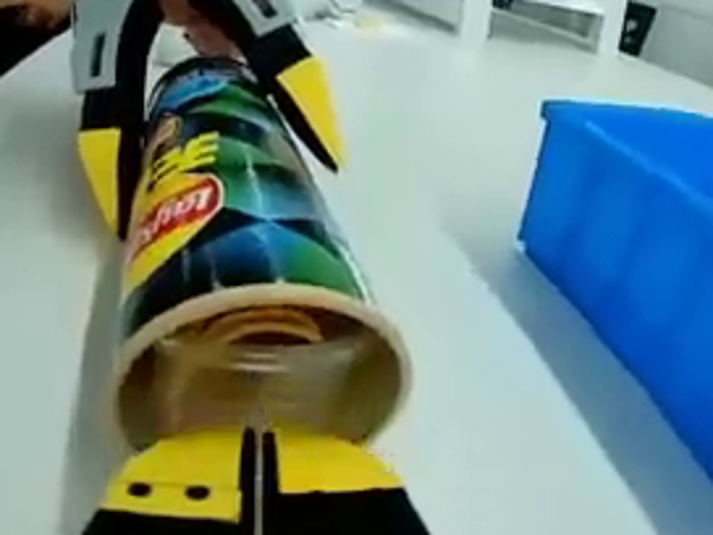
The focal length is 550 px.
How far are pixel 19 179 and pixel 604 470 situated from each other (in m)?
0.306

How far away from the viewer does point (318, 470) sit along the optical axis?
0.098 meters

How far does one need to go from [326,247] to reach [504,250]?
0.173m

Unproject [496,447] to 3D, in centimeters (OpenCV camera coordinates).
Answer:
(4.5, 5.8, 16.6)

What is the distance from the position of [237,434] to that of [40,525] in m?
0.065

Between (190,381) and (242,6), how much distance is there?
18.5 centimetres

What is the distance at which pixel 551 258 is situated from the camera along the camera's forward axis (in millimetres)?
250

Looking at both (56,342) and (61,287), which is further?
(61,287)

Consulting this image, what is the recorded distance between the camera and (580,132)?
0.216 m

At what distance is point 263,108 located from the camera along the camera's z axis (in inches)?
8.13

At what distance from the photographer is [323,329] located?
12.5 cm

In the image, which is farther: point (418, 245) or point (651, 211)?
point (418, 245)

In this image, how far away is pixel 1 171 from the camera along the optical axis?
0.869 ft

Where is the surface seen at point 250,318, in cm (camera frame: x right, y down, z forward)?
(-2.3, 1.2, 12.0)

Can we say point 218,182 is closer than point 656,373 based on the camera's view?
Yes

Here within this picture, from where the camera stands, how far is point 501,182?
352mm

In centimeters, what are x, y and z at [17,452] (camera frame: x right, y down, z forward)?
(-9.2, 5.8, 13.0)

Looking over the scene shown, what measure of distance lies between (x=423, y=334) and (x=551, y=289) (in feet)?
0.250

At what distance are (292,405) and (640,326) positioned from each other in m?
0.141

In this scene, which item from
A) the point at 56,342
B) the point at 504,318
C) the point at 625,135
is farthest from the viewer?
the point at 625,135

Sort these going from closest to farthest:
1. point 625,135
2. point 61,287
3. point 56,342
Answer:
point 56,342 → point 61,287 → point 625,135

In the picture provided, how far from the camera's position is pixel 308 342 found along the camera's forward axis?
0.125m

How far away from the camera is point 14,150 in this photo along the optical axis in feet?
0.955
